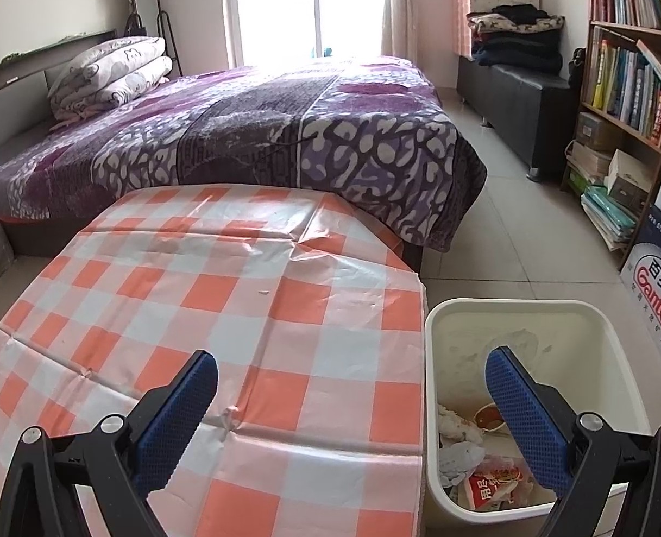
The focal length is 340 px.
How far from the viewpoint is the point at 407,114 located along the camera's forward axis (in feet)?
1.858

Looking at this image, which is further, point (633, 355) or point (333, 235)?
point (633, 355)

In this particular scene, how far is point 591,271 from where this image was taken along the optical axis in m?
0.702

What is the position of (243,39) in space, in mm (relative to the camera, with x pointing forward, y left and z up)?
(2185, 741, 1835)

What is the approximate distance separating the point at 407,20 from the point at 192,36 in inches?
67.72

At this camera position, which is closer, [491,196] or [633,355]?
[633,355]

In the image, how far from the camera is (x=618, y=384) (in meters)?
0.233

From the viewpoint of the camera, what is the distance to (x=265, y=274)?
38.1 centimetres

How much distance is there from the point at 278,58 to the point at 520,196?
223.7 centimetres

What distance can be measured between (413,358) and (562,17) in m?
1.939

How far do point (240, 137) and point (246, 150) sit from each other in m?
0.032

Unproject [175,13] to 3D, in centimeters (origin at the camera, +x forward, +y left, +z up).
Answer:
(195.3, 133.5, 209.2)

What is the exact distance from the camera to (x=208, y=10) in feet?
6.435

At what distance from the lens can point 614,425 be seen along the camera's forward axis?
222 mm

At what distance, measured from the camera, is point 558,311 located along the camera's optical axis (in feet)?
1.021

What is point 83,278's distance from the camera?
1.321 ft

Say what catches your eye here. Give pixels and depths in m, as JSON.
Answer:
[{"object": "white bin", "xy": [511, 306], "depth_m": 0.319}, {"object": "orange-and-white checked tabletop", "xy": [228, 292], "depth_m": 0.367}]

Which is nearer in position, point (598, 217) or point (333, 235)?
point (333, 235)
